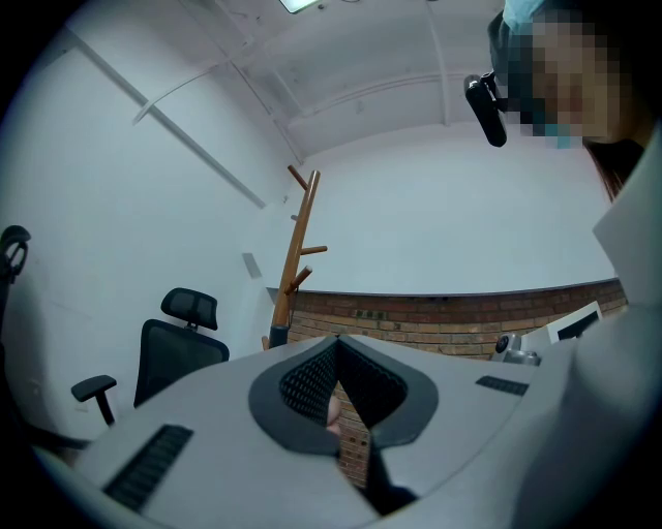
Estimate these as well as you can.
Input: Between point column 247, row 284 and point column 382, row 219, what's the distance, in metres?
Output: 1.151 metres
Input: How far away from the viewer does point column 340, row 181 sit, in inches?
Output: 53.1 inches
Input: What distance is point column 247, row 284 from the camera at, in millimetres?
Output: 1192 millimetres
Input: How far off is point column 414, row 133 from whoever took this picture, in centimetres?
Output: 118.9 centimetres
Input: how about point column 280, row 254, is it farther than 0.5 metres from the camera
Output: yes
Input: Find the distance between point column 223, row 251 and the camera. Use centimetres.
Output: 103.0 centimetres
